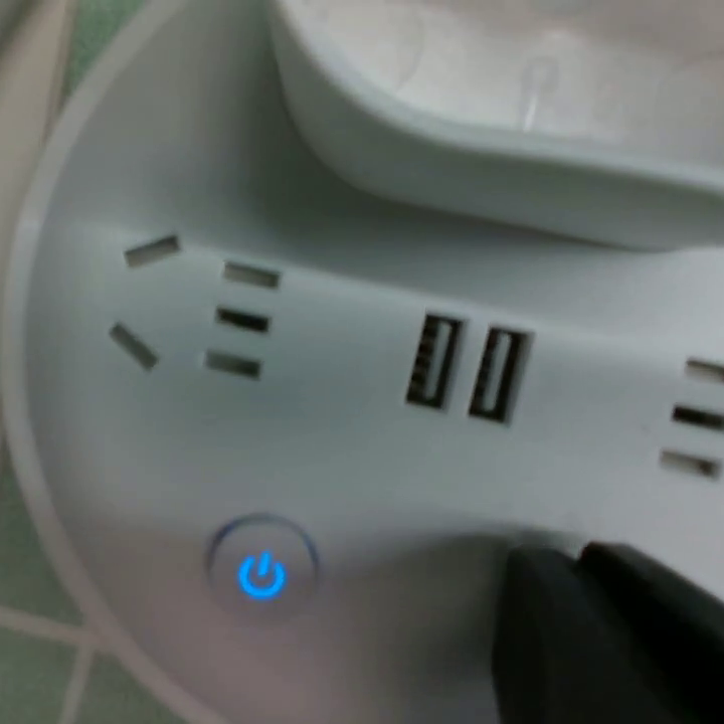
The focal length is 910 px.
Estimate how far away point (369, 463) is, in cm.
12.7
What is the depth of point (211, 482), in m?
0.129
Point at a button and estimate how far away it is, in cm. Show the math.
Position in the image: (263, 564)
Endpoints: (209, 568), (317, 568)
Span in pixels = 317 - 209 = 108 px
True span ≈ 1.5 cm
Depth = focal length * true span / span in pixels = 910 * 1.5 / 108 = 12.6 cm
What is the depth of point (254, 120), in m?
0.123
